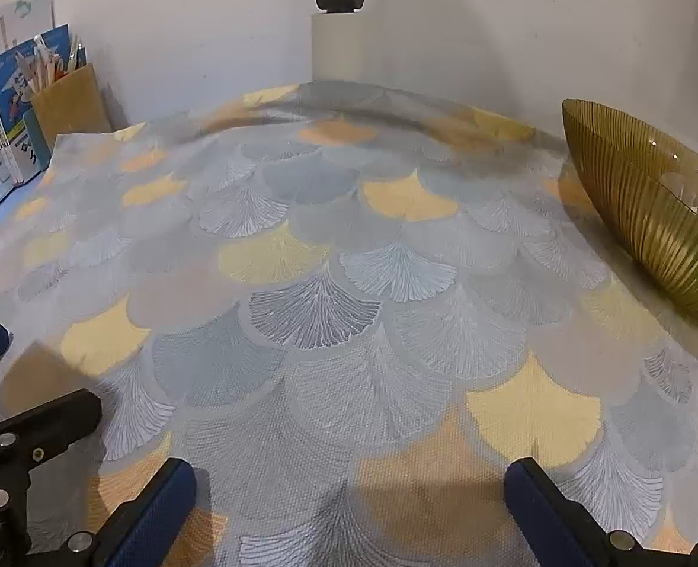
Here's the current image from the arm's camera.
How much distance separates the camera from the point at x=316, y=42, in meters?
About 0.245 meters
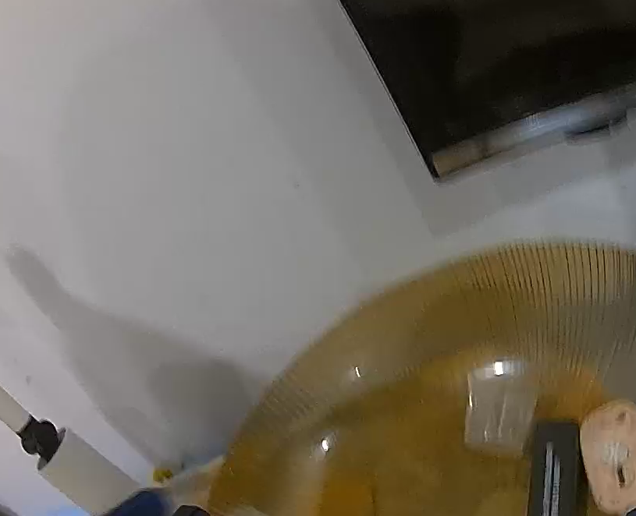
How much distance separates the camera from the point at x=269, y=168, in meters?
About 0.281 meters
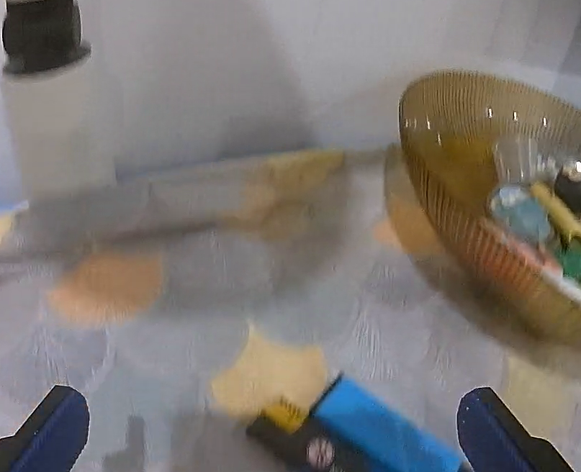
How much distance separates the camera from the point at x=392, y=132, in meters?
About 0.358 meters
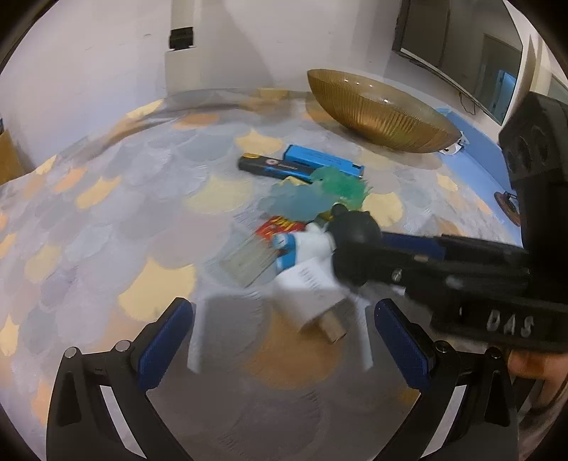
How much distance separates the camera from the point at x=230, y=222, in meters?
About 0.158 meters
